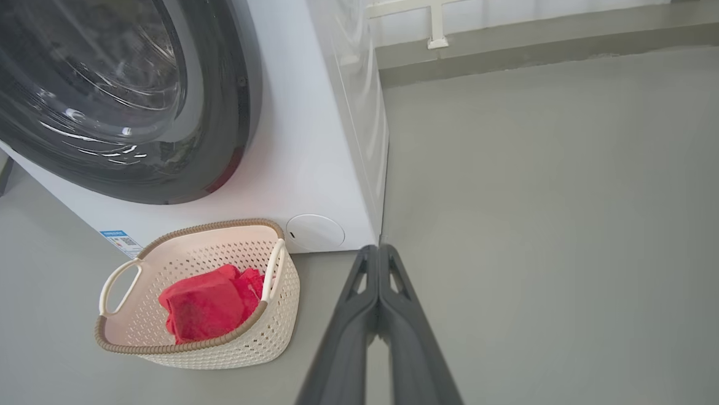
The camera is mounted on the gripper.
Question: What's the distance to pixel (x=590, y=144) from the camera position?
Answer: 60.0 cm

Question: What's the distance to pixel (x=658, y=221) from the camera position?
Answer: 43.5 cm

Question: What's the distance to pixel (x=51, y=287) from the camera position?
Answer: 69.9 cm

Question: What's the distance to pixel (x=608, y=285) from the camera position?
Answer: 38.7 cm

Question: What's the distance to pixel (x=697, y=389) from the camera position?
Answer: 28.2 cm

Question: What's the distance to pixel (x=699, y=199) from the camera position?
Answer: 44.1 cm

